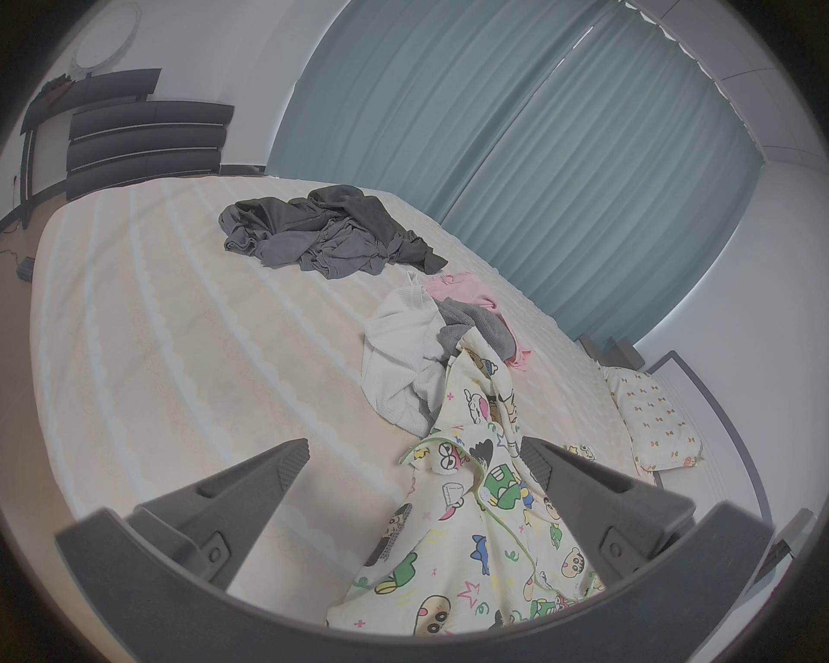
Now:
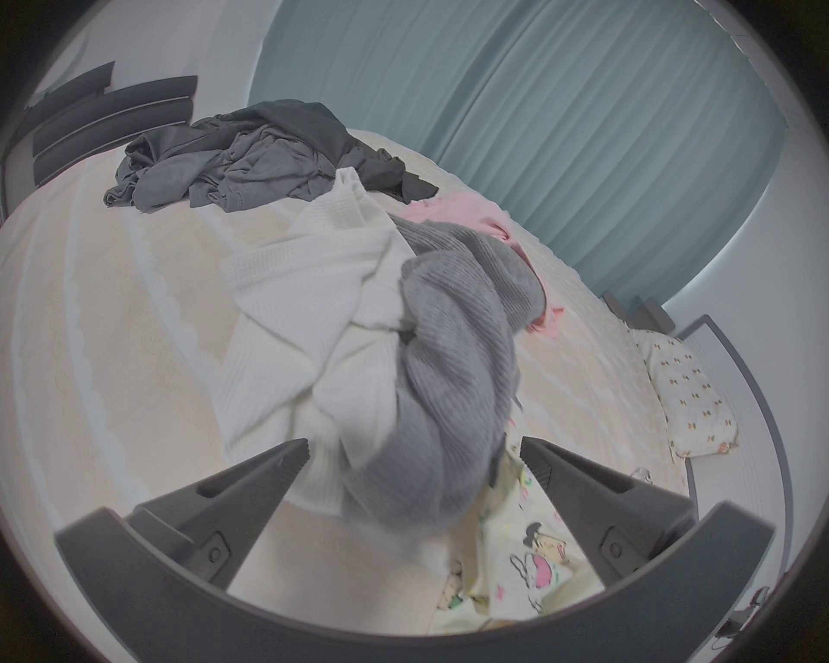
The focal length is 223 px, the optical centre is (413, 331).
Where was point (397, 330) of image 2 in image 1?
[439, 361]
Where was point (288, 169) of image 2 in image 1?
[361, 251]
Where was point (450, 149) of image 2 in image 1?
[453, 209]
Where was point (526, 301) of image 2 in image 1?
[503, 347]
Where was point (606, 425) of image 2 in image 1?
[560, 429]
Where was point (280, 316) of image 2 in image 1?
[395, 352]
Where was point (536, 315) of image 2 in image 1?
[509, 355]
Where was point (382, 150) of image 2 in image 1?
[411, 231]
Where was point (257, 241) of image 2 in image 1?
[355, 304]
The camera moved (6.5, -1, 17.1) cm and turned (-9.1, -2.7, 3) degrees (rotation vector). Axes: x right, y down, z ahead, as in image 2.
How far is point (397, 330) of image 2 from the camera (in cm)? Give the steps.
Same point in image 1: (439, 361)
Lens distortion: small
With the camera's turn undone = (439, 361) rotated by (9.1, 2.7, -3) degrees = (450, 324)
Shift in x = 450 - 397 = 53 px
Pixels from centre = 450 - 413 = 37 px
Depth = (focal length · move right - pixels from centre · move ahead) / shift = (223 · 6.5 - 37 · 17.1) / 53 = (1449.5 - 632.7) / 53 = 816.8 / 53 = 15.4 cm
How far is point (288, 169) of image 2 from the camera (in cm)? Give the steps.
Same point in image 1: (361, 251)
Lens distortion: too large to triangulate
Depth by eye ≈ 22.1 cm
